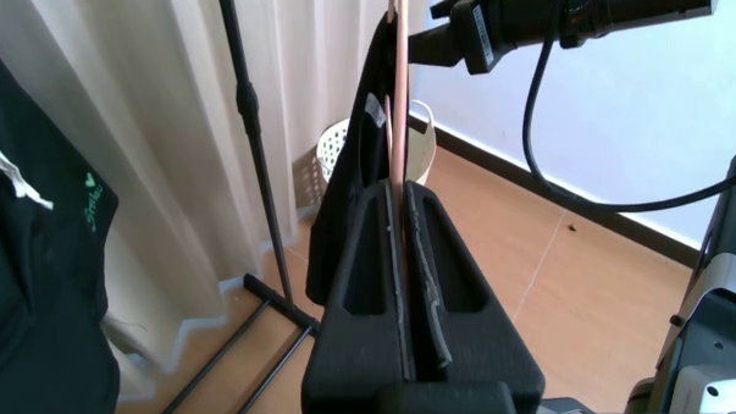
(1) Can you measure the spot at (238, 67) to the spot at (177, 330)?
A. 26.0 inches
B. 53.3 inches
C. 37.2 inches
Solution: C
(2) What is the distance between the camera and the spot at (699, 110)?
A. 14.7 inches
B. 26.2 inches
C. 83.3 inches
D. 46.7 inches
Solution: D
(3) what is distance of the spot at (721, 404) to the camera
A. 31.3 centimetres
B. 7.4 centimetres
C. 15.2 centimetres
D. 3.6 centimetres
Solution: A
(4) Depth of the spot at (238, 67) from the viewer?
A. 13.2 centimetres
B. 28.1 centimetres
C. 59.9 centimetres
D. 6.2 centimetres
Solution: C
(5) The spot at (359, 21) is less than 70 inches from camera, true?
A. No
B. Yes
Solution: B
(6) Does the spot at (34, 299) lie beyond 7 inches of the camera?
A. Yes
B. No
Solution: A
